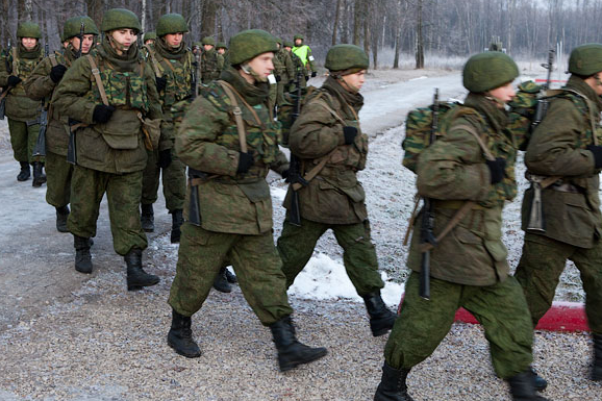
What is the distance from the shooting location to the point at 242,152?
171 inches

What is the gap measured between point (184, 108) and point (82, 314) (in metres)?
1.59

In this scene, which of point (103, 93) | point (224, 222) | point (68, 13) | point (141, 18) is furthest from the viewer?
point (141, 18)

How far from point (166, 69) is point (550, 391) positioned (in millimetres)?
4631

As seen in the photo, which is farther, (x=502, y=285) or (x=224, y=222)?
(x=224, y=222)

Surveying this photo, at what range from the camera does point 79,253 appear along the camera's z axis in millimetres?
6294

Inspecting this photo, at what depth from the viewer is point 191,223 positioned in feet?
14.7

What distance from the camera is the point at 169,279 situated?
6185 mm

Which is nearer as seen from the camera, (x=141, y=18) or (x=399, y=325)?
(x=399, y=325)

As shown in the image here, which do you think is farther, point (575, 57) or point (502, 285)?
point (575, 57)

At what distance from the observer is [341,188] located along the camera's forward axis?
5.00 metres

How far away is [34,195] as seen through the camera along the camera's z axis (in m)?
9.11

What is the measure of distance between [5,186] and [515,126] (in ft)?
23.7

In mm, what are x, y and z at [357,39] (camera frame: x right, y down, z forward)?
(3005, -8538, 40367)

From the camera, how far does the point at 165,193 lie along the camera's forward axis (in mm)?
7252

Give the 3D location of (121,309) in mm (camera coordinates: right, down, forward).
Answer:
(-1277, 778, 5433)

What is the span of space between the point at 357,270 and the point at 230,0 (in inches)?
887

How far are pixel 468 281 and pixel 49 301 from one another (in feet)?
10.7

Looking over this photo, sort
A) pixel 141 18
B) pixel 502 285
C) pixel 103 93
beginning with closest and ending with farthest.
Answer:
pixel 502 285 < pixel 103 93 < pixel 141 18

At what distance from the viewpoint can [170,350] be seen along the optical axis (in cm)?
472

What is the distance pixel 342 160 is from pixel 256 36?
3.56 feet

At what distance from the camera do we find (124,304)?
5.55 m

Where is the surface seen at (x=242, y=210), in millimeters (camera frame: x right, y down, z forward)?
(-338, 60, 4393)
